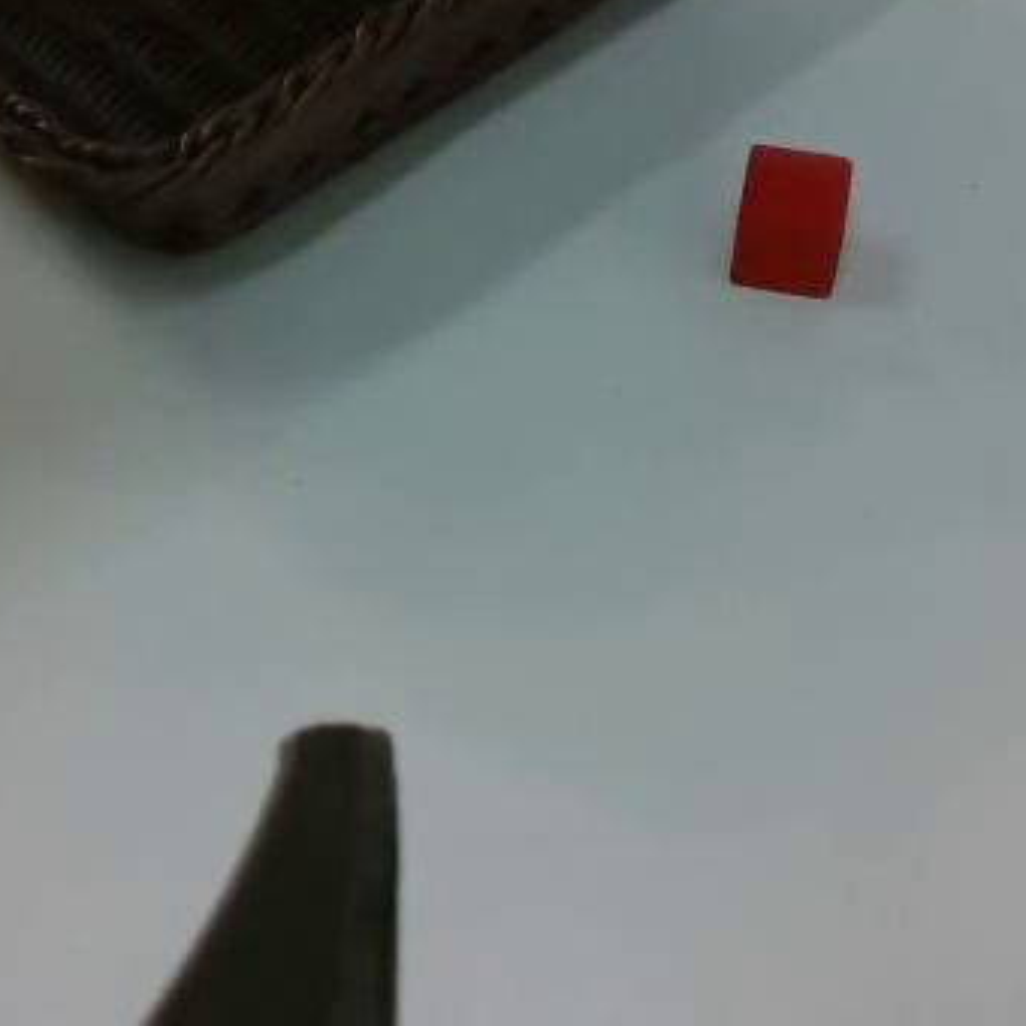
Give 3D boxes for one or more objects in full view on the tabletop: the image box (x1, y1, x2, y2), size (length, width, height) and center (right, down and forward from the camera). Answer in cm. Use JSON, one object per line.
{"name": "red block", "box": [730, 145, 854, 299], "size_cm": [2.8, 2.8, 3.1], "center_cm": [7.6, -8.0, 52.2]}

